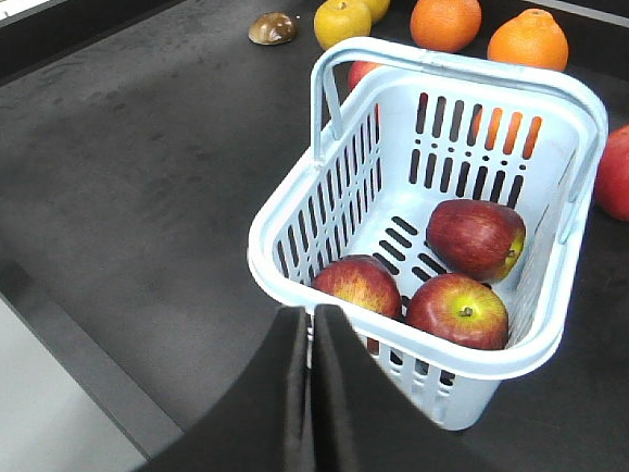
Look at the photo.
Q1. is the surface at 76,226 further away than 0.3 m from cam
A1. Yes

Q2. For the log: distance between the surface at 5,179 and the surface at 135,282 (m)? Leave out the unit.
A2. 0.243

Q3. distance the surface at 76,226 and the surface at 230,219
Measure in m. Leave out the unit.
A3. 0.162

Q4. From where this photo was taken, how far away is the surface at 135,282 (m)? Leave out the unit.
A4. 0.519

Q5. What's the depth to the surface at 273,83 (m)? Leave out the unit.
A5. 0.749

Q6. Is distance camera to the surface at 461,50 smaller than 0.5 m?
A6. No

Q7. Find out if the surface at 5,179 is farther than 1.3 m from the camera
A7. No

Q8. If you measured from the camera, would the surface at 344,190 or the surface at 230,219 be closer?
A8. surface at 344,190

